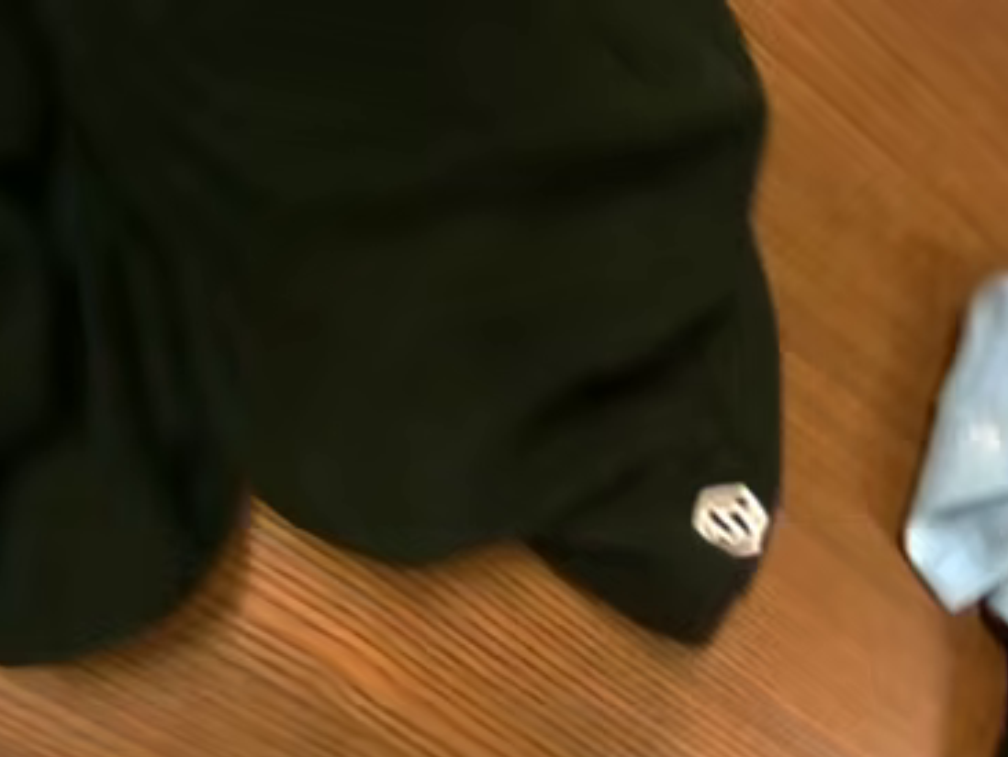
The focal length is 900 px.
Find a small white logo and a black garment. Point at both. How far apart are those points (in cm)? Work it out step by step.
Small white logo: at (728, 510), depth ~ 21.4 cm
Black garment: at (172, 246), depth ~ 15.7 cm
Difference in the image plane ~ 11.6 cm
Depth difference = 21.4 - 15.7 = 5.7 cm
Straight-line distance = sqrt(difference in the image plane**2 + depth difference**2) = sqrt(11.6**2 + 5.7**2) = 12.9 cm
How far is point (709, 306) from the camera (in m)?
0.210
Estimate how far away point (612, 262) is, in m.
0.190
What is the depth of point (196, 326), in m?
0.160
